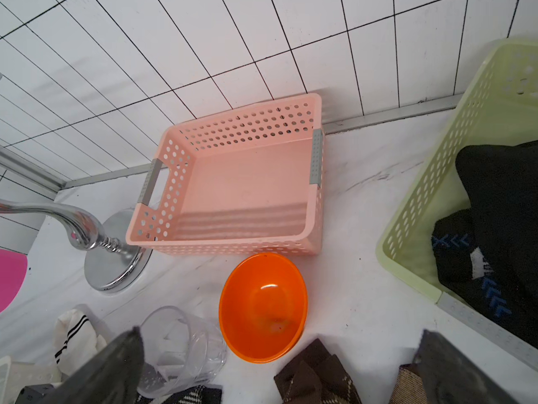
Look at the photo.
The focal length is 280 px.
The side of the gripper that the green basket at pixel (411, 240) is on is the right.
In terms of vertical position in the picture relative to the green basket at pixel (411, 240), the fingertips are further down.
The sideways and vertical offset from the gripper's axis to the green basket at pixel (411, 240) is 15.5cm right and 11.7cm down.
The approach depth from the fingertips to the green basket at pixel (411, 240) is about 21.4cm.
